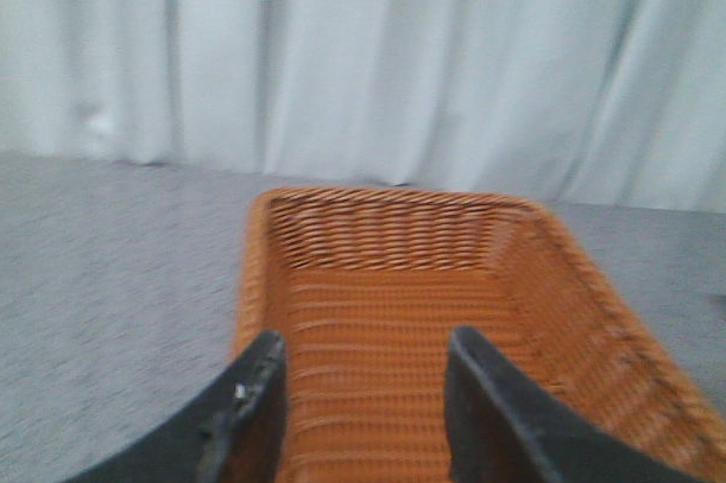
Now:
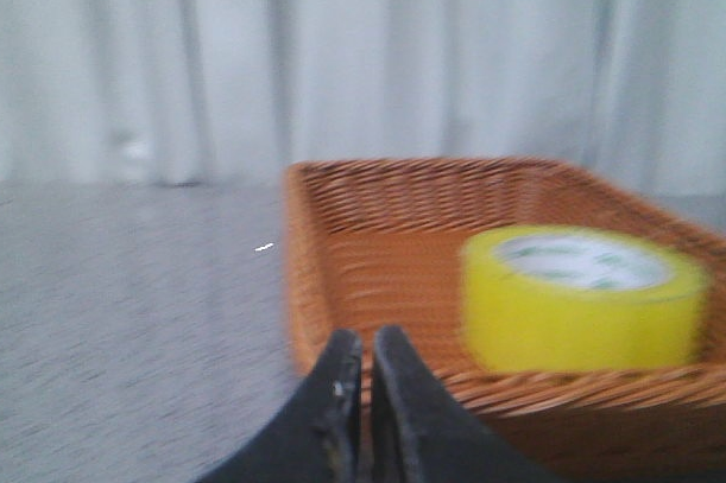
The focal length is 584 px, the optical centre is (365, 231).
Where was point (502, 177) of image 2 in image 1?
[479, 214]
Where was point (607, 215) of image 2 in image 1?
[575, 292]
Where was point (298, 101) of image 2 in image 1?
[277, 88]
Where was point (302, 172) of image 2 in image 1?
[272, 203]
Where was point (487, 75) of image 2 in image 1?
[482, 75]
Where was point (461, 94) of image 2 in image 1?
[452, 92]
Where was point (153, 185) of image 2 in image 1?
[117, 162]
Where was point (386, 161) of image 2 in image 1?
[362, 193]
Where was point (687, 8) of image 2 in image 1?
[704, 22]
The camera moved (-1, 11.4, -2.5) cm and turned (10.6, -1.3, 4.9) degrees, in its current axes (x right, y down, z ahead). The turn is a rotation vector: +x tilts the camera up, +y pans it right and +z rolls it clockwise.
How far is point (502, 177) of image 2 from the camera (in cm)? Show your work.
In image 1: (479, 214)
Lens distortion: small
Corrected for the turn = (479, 214) rotated by (-10.6, 1.3, -4.9) degrees = (497, 312)
Parallax in y = 312 - 177 = 135 px
Pixels from centre = 312 - 231 = 81 px
Depth = (focal length * move down - pixels from centre * move ahead) / parallax = (584 * 11.4 - 81 * (-2.5)) / 135 = (6657.6 - (-202.5)) / 135 = 6860.1 / 135 = 50.8 cm
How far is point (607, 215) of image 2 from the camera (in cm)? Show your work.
In image 1: (575, 292)
Lens distortion: small
Corrected for the turn = (575, 292) rotated by (-10.6, 1.3, -4.9) degrees = (607, 386)
Parallax in y = 386 - 215 = 171 px
Pixels from centre = 386 - 231 = 155 px
Depth = (focal length * move down - pixels from centre * move ahead) / parallax = (584 * 11.4 - 155 * (-2.5)) / 171 = (6657.6 - (-387.5)) / 171 = 7045.1 / 171 = 41.2 cm
